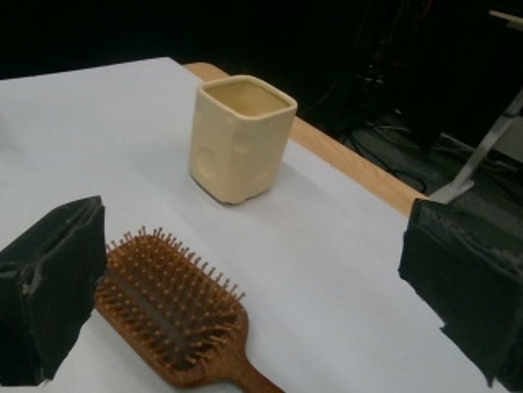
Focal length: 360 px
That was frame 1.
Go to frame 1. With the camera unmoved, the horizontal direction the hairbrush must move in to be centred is right.
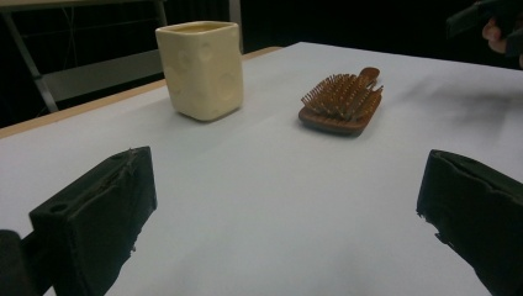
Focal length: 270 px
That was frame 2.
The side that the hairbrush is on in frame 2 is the right.
